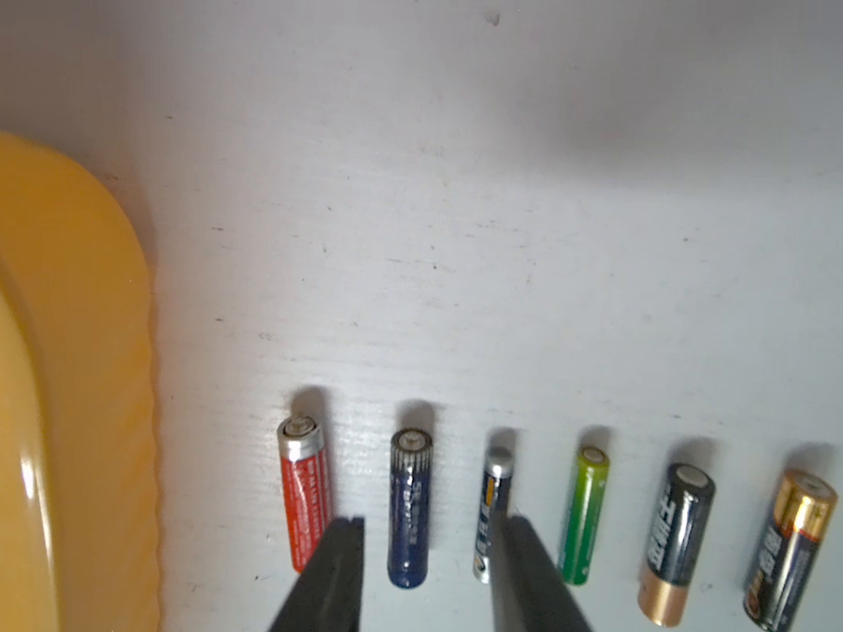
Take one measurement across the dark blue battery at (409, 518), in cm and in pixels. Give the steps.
Real size ≈ 5.1 cm
Edges: (407, 588), (412, 429)
Size in the image = √((412 - 407)² + (588 - 429)²) = 159 px
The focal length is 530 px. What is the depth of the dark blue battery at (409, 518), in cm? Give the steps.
Depth = focal length × real size / size in the image = 530 × 5.1 / 159 = 17.0 cm
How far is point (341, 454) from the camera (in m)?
0.174
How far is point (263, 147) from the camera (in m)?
0.152
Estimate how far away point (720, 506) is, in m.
0.173
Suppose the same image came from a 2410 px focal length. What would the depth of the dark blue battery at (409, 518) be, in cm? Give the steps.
Depth = focal length × real size / size in the image = 2410 × 5.1 / 159 = 77.3 cm
